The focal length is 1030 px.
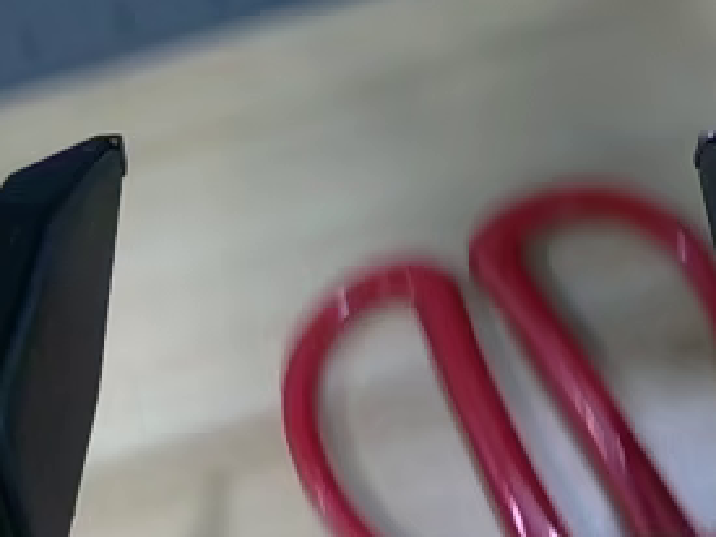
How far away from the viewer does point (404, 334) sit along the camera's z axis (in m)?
0.218

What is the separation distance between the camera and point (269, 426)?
0.216 m

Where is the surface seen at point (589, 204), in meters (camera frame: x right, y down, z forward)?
(0.049, -0.014, 0.218)

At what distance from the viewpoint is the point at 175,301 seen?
23.3cm

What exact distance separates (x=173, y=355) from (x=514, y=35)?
4.28 inches

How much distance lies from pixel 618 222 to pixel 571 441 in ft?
0.159

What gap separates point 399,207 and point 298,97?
0.040 m

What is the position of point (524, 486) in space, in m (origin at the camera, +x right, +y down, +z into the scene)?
(0.031, 0.040, 0.196)

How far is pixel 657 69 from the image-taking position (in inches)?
9.20

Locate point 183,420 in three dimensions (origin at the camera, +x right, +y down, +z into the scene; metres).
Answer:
(-0.036, 0.031, 0.220)

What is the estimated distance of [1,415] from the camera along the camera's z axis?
0.275 ft

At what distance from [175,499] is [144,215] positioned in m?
0.067

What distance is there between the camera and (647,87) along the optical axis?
0.232 m

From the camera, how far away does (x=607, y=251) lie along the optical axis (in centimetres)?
21.8

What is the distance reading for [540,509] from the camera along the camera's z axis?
195 mm

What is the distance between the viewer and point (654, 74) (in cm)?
23.4

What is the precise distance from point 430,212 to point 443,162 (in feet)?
0.043

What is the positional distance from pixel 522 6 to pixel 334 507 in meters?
0.125
